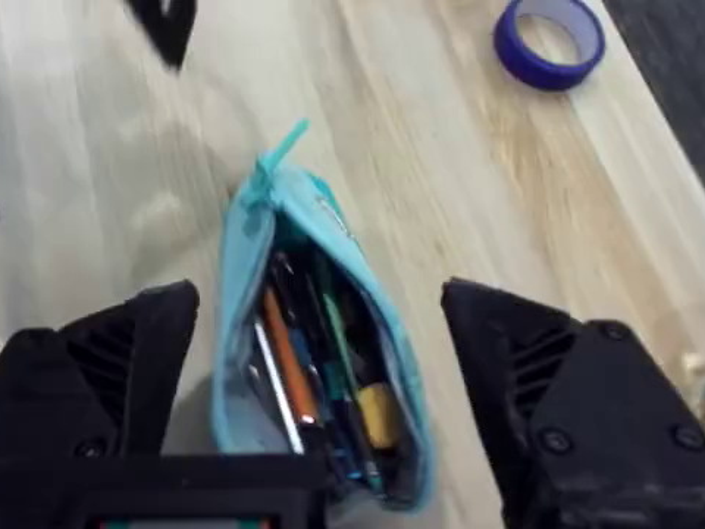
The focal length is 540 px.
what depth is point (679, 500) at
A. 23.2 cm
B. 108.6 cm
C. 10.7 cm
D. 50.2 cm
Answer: C. 10.7 cm
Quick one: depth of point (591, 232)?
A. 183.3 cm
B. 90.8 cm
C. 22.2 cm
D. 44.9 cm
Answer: D. 44.9 cm
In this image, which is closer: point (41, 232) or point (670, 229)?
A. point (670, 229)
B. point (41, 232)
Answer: B. point (41, 232)
